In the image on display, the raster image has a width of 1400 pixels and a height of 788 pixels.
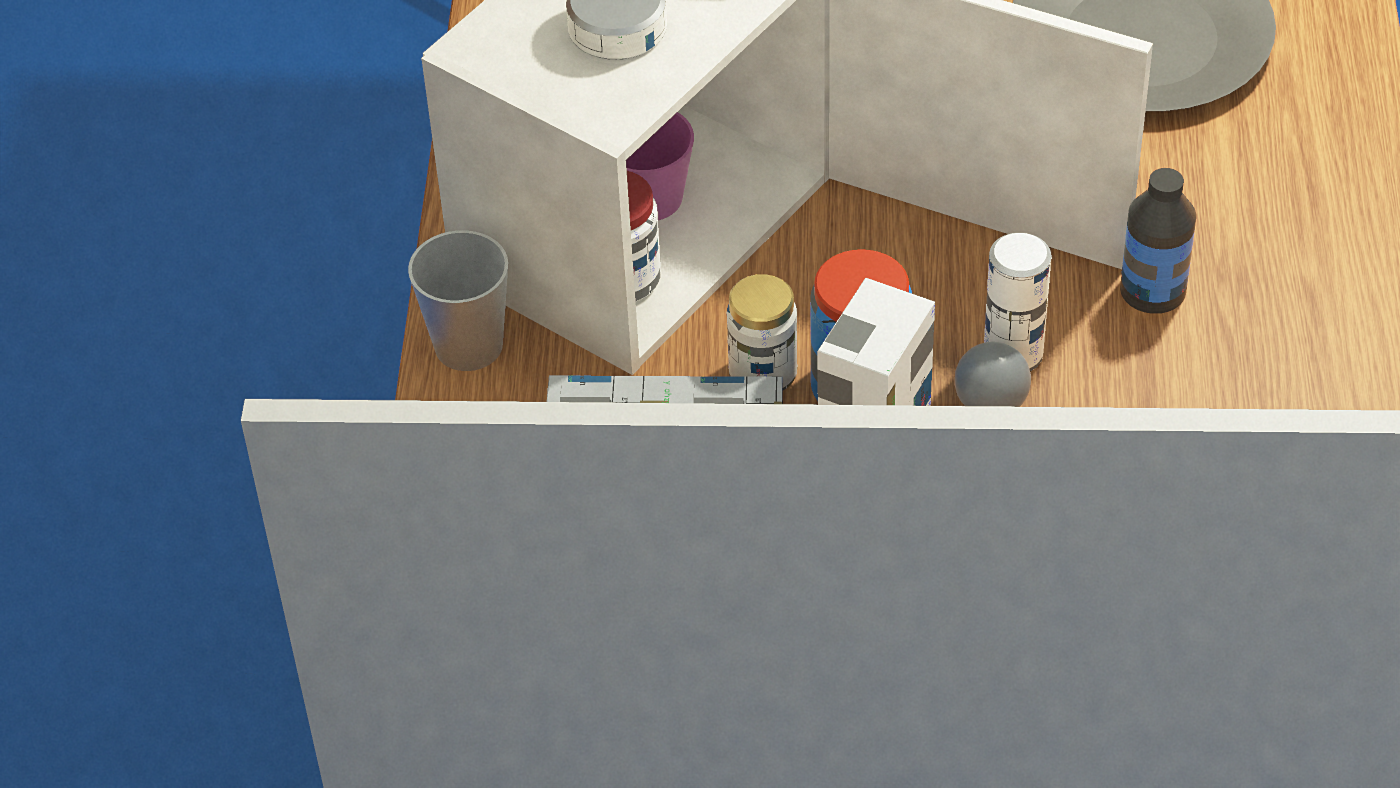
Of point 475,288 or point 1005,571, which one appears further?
point 475,288

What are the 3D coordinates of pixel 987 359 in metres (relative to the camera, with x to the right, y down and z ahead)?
(0.248, -0.030, 2.567)

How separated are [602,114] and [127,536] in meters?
1.474

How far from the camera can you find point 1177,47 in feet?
9.547

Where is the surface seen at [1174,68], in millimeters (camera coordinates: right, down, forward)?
(461, -316, 2891)

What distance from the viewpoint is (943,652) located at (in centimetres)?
219.3

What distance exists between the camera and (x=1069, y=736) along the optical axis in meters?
2.267

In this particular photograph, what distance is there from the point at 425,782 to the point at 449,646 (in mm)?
185

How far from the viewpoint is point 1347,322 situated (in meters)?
2.671

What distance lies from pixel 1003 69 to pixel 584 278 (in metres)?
0.410

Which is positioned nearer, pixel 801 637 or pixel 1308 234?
pixel 801 637

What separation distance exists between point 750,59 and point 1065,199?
1.053 feet

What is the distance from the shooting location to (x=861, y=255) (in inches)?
100.70

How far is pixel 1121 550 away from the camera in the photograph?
6.868 feet

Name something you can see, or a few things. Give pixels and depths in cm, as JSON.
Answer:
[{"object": "jar", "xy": [762, 329], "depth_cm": 256.6}, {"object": "bottle", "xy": [1158, 245], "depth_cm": 261.9}]

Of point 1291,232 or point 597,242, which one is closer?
point 597,242

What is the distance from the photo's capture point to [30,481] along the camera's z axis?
3815 mm

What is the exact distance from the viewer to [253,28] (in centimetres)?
437.4
